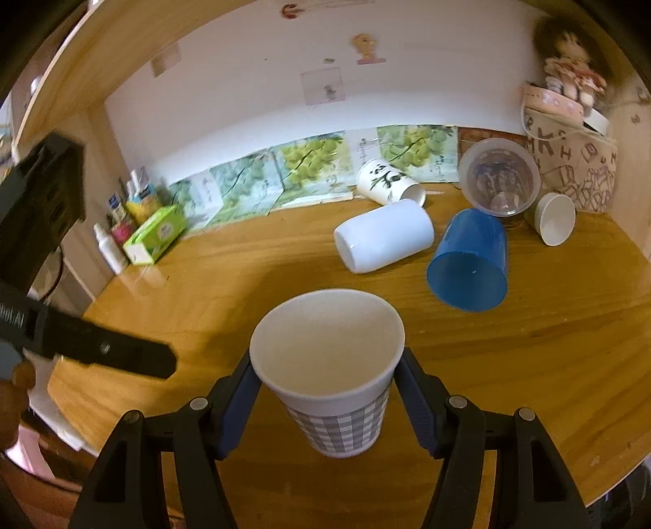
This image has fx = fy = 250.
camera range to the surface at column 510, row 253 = 23.8 cm
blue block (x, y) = no blue block in view
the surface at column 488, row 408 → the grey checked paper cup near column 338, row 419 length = 12.4 cm
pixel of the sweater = not found
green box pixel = column 157, row 234
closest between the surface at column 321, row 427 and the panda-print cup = the surface at column 321, row 427
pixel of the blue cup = column 470, row 263
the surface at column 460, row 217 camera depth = 21.7 cm
